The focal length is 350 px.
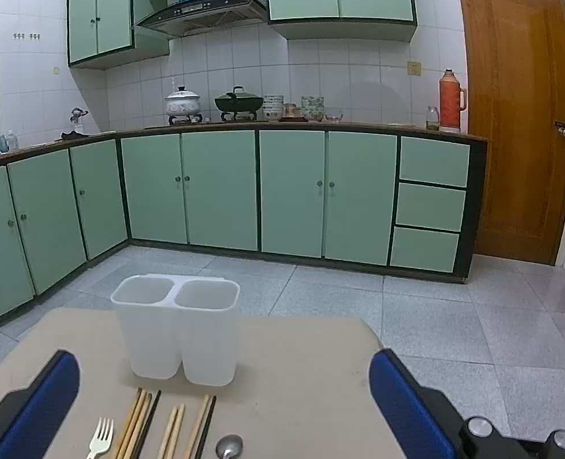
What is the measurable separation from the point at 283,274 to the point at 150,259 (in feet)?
2.748

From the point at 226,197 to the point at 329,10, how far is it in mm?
1213

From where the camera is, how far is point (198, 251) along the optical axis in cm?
216.4

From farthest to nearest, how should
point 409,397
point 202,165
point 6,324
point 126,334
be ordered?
point 202,165
point 6,324
point 126,334
point 409,397

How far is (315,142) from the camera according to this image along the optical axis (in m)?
1.749

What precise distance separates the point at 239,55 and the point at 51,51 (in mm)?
1379

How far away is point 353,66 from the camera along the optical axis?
2056 millimetres

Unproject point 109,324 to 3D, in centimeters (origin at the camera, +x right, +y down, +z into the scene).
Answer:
(-28.9, 16.0, 52.4)

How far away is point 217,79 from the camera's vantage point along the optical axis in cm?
230.0

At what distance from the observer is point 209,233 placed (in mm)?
2086

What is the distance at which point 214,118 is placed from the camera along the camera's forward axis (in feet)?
7.902

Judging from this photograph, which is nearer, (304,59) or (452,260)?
(452,260)

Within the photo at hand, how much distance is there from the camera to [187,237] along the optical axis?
2136mm

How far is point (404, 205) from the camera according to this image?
172.7 cm

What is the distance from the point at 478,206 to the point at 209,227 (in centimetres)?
153.3

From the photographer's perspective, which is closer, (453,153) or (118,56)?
(453,153)

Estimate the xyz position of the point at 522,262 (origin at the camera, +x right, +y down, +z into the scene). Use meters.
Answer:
(1.730, 0.189, 2.062)
